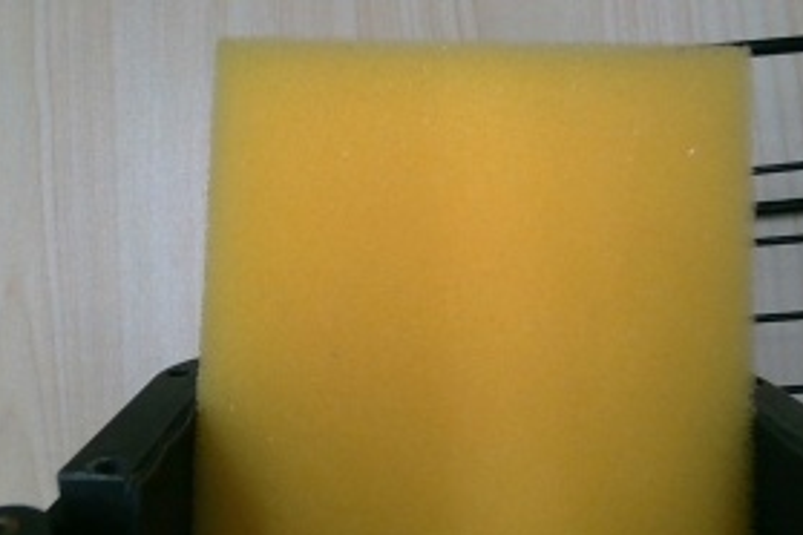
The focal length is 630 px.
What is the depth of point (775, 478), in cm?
7.0
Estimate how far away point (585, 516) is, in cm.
7.1
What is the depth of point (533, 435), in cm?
7.0
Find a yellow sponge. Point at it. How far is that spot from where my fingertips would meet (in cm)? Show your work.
Where the fingertips would meet: at (439, 381), depth: about 11.2 cm
Yellow sponge: at (479, 381), depth: about 7.0 cm
Ahead = object depth - fingertip depth = 7.0 - 11.2 = -4.2 cm
Right of the fingertips: about 0.1 cm
Down from the fingertips: about -0.2 cm
Straight-line distance = sqrt(ahead^2 + right^2 + down^2) = sqrt((-4.2)^2 + 0.1^2 + (-0.2)^2) = 4.2 cm
